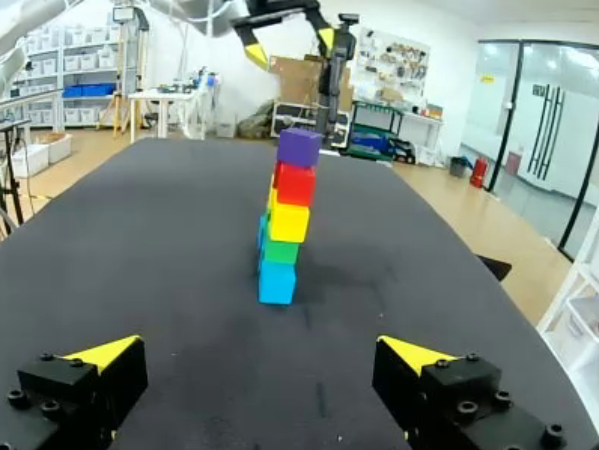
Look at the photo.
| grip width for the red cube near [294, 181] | 0.032 metres |
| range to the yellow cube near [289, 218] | 0.277 metres |
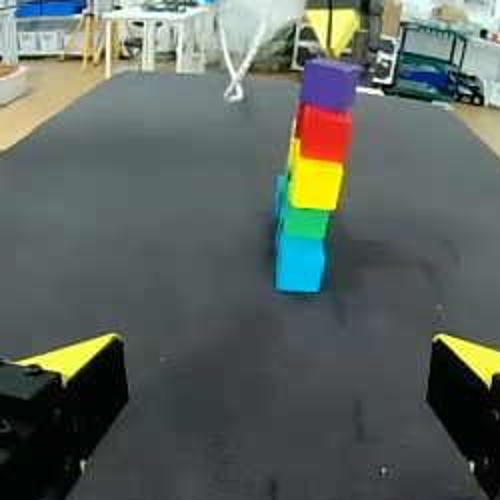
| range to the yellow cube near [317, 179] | 0.277 metres |
